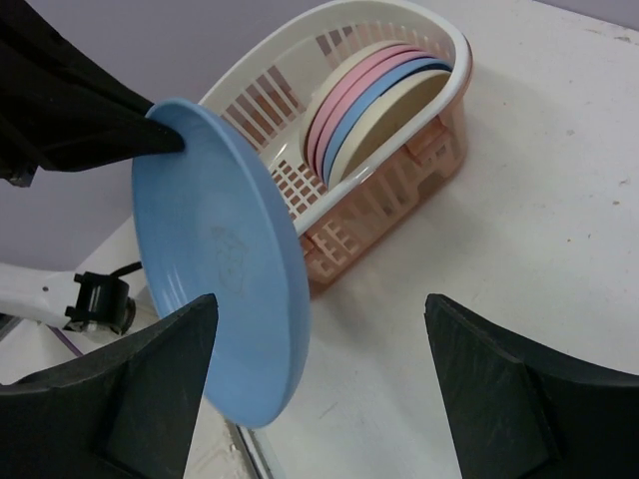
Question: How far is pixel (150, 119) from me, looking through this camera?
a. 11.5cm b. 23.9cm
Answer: b

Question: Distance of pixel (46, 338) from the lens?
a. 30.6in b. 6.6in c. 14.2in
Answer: a

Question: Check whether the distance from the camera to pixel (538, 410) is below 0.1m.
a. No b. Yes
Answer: b

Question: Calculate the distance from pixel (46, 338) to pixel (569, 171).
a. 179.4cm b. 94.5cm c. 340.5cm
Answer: b

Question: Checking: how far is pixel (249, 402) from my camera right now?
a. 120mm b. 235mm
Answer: b

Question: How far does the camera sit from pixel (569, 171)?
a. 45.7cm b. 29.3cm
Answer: a

